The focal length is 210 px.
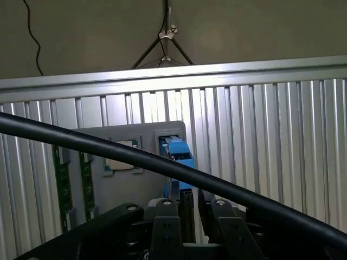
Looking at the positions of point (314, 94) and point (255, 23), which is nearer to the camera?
point (314, 94)

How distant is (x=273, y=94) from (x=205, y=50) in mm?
918

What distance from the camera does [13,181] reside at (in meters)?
0.34

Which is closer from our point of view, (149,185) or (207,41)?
(149,185)

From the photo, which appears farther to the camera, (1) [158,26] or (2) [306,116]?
(1) [158,26]

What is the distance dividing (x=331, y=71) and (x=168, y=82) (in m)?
0.28

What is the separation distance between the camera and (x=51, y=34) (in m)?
1.13

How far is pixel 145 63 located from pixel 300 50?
881 millimetres

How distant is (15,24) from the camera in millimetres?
1126

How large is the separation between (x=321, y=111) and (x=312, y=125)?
0.03 m

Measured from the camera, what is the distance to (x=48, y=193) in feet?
1.11

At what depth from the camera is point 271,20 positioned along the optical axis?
1206 mm

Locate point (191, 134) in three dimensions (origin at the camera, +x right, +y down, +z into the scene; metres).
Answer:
(0.029, 0.004, 0.343)

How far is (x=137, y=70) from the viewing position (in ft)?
1.08

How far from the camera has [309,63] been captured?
349mm

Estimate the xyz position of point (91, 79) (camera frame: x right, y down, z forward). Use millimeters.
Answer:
(-127, -83, 330)

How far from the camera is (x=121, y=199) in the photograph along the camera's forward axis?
33.5 cm

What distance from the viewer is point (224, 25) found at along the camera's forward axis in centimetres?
119.2

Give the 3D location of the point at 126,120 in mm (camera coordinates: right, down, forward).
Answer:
(-74, -20, 336)

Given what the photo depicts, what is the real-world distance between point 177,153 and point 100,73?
0.728ft

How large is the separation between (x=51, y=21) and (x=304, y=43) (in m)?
1.41
